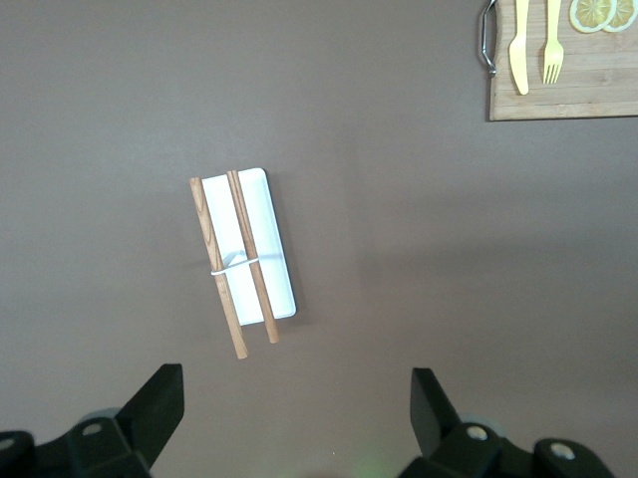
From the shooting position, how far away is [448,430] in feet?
0.37

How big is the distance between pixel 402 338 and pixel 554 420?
0.31 m

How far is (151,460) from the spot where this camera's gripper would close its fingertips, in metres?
0.06

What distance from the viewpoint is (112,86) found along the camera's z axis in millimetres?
569

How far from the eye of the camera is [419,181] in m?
0.59

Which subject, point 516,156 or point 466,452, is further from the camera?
point 516,156

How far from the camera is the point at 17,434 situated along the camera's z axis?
0.326 ft

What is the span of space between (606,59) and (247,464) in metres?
0.86

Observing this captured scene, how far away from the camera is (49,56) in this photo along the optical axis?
56.2 cm

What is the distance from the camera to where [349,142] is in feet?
1.91

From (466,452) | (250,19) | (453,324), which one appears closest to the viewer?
(466,452)

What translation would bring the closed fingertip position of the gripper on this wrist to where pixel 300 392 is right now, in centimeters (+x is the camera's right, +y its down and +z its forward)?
(-2.7, 19.4, 49.5)

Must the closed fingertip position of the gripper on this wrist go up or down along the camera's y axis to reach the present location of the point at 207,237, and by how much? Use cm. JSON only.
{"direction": "up", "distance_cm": 6.9}

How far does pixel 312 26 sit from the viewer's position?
0.55m

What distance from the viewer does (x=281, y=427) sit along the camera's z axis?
67.1 cm

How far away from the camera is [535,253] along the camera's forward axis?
61.1 cm

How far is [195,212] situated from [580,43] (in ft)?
2.01

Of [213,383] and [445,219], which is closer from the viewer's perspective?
[445,219]

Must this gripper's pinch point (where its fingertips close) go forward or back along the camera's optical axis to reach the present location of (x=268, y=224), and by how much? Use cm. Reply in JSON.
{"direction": "forward", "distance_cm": 43.7}

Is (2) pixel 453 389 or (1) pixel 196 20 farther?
(2) pixel 453 389

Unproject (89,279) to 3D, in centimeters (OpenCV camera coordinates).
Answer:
(-37.9, 5.9, 62.4)

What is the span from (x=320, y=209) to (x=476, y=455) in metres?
0.52

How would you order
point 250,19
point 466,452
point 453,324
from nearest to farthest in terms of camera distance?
1. point 466,452
2. point 250,19
3. point 453,324

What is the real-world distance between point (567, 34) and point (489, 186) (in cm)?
23.2

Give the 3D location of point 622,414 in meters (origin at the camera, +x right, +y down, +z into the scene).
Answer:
(0.518, 0.296, 0.662)

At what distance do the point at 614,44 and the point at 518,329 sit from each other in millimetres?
443

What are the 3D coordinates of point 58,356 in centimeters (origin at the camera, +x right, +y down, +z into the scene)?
(-44.7, 19.1, 64.9)
